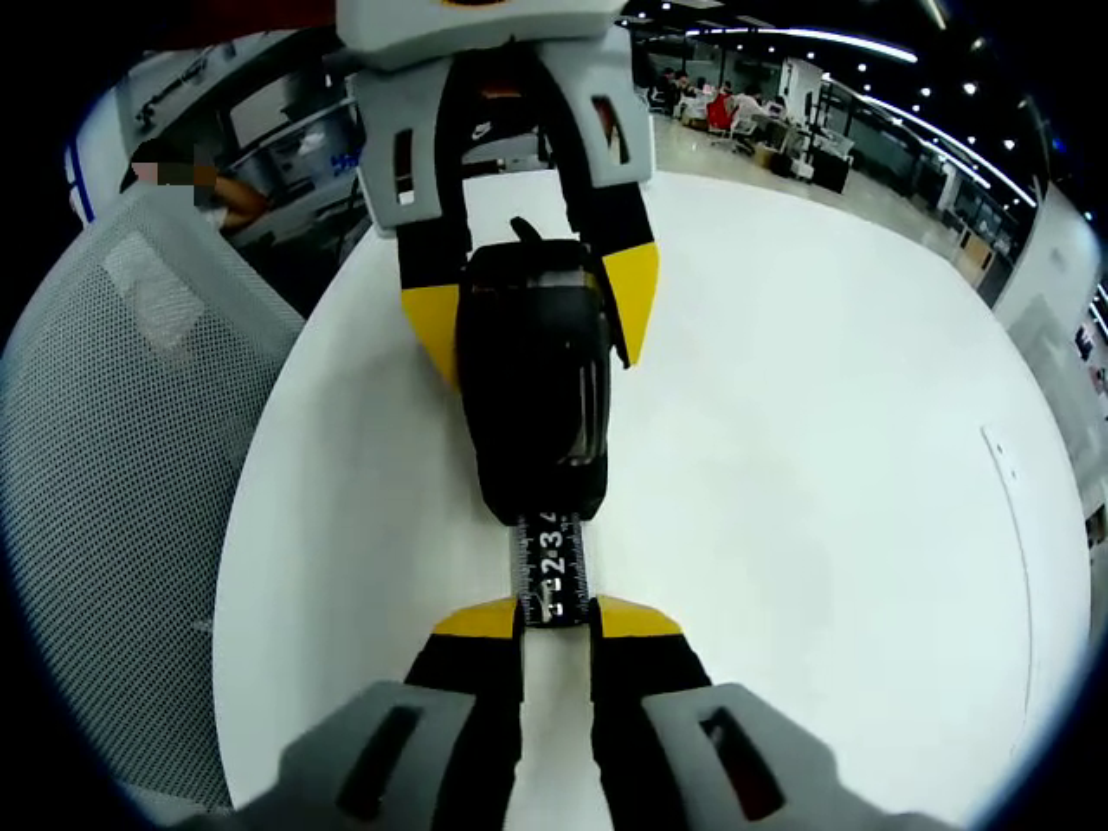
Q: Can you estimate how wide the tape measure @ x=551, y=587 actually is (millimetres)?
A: 23
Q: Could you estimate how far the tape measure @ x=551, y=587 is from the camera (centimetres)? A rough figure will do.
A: 11
